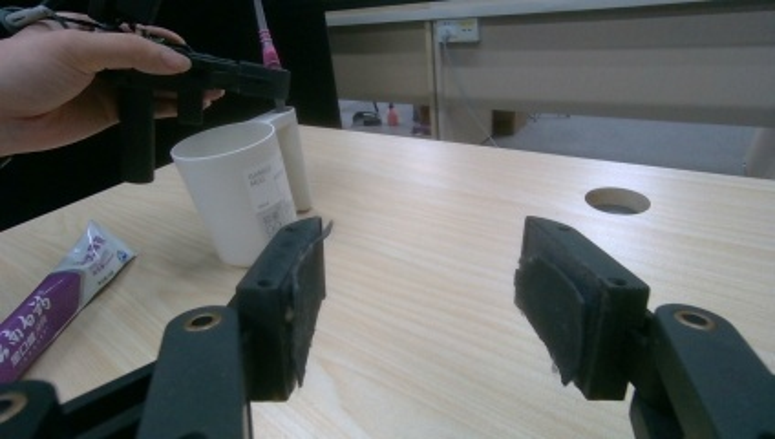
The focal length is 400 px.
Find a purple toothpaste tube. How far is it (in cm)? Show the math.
Pixel: (53, 297)
Edges: (34, 287), (72, 321)
Apparent size = sqrt((72 - 34)^2 + (321 - 287)^2) = 51 px
Actual size ≈ 3.4 cm
Distance from the camera = focal length * actual size / apparent size = 400 * 3.4 / 51 = 26.7 cm
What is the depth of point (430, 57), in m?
1.654
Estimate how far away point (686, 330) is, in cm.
6.3
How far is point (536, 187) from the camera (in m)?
0.378
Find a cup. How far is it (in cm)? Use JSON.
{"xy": [240, 191], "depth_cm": 28.1}
